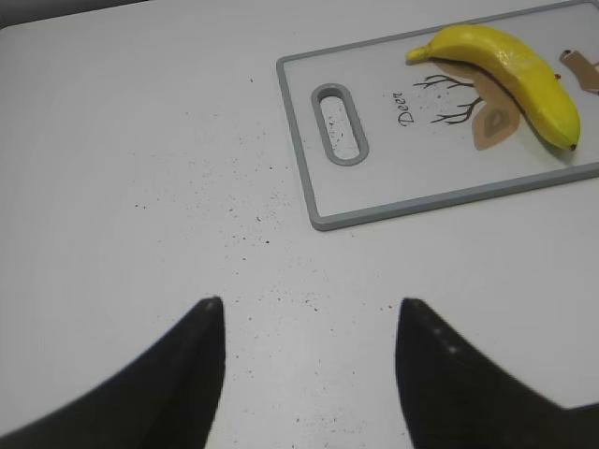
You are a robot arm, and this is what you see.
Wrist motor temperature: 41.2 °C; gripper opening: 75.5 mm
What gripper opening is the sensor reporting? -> 75.5 mm
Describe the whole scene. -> A white table with small dark specks holds a white board with a grey rim and a handle slot, near the upper right. A yellow banana lies on the board, over a printed brown and black design. Two dark, blurry gripper fingers show at the bottom edge.
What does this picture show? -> It shows a banana lying on a grey-rimmed white cutting board on a speckled white table, seen from just behind a gripper's two dark fingers.
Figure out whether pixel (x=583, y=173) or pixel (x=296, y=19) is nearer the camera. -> Pixel (x=583, y=173), I think.
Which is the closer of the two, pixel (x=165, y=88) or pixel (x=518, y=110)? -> It looks like pixel (x=518, y=110) is nearer.
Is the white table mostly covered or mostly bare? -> The white table is mostly bare.
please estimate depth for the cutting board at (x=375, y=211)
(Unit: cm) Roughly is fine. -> Its depth is about 38 centimetres.
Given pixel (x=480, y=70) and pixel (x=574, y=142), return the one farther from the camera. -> I think pixel (x=480, y=70).
